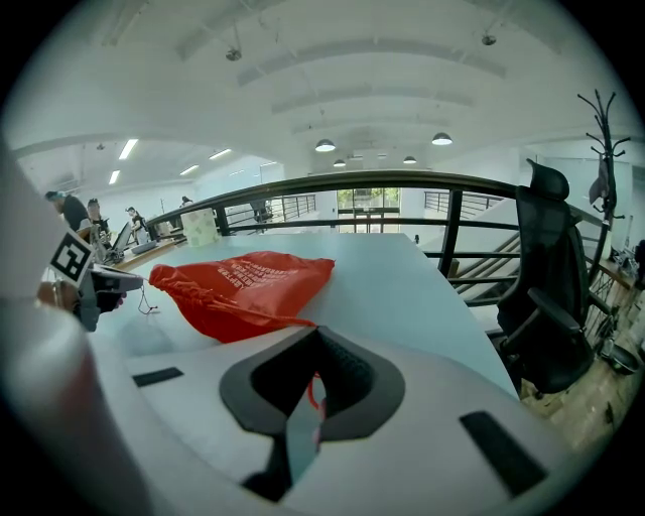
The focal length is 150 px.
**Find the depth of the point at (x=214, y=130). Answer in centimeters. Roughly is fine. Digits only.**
203

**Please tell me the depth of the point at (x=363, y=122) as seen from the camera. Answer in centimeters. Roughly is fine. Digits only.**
366

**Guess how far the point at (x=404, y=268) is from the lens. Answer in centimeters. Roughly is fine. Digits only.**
33

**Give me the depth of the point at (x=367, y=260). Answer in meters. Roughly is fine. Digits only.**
0.38

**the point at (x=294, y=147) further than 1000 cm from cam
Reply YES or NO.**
NO

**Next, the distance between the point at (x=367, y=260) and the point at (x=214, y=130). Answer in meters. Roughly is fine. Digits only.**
3.54

